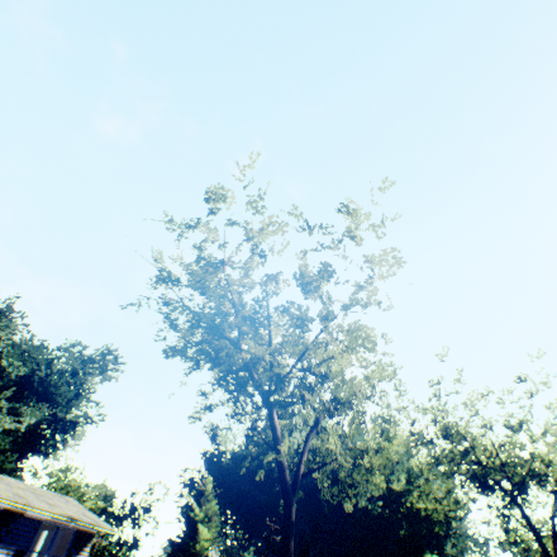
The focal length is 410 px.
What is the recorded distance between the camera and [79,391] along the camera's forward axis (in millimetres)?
47401

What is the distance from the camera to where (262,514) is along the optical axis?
62240 millimetres

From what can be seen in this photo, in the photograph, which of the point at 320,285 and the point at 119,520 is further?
the point at 119,520

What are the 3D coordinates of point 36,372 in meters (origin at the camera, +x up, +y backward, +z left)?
(-9.49, -42.85, 23.46)

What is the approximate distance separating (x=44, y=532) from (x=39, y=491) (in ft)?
10.9

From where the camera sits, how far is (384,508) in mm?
59819

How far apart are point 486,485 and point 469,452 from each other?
14.4 ft

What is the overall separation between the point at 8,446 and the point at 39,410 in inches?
189

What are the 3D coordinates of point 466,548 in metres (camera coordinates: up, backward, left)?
(-44.62, -62.09, -31.26)

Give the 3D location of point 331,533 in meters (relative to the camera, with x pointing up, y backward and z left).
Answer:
(-40.50, -62.24, -8.76)

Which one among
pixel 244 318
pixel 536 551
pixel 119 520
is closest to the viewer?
pixel 244 318

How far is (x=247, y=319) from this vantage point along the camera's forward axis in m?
18.0

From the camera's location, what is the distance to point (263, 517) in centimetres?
5938

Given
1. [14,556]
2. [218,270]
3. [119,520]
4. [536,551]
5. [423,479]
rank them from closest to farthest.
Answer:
[218,270], [14,556], [536,551], [119,520], [423,479]

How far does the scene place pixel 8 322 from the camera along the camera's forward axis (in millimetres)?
42920

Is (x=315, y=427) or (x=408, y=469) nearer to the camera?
(x=315, y=427)

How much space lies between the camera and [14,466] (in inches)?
1479

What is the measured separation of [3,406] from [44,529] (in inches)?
660

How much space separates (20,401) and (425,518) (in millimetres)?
58089

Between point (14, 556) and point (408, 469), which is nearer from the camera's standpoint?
point (14, 556)

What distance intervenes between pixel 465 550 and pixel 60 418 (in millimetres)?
63784

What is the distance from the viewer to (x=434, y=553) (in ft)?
198

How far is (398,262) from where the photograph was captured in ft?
58.7
